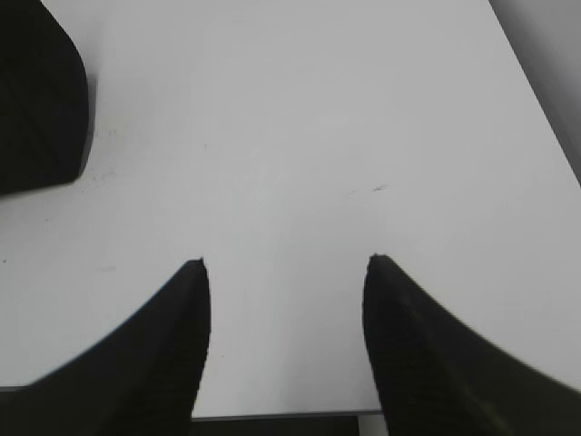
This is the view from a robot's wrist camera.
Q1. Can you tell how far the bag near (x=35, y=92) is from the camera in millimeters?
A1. I'd estimate 357 mm.

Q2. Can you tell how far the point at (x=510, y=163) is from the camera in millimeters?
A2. I'd estimate 399 mm.

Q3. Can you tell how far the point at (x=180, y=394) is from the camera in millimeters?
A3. I'd estimate 92 mm.

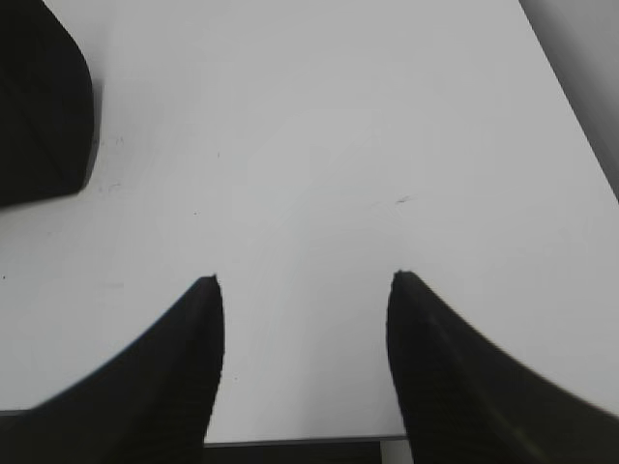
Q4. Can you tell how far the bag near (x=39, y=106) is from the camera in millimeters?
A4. I'd estimate 357 mm.

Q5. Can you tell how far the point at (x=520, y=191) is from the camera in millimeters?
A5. I'd estimate 392 mm.

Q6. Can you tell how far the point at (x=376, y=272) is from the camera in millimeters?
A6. I'd estimate 358 mm.

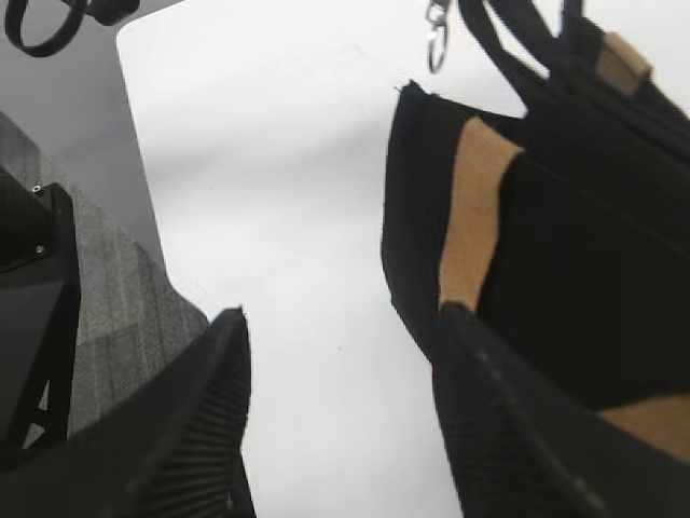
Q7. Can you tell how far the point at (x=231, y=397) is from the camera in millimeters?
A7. I'd estimate 102 mm.

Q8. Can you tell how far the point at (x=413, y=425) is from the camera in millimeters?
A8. I'd estimate 339 mm.

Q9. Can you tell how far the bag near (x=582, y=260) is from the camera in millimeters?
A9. I'd estimate 205 mm.

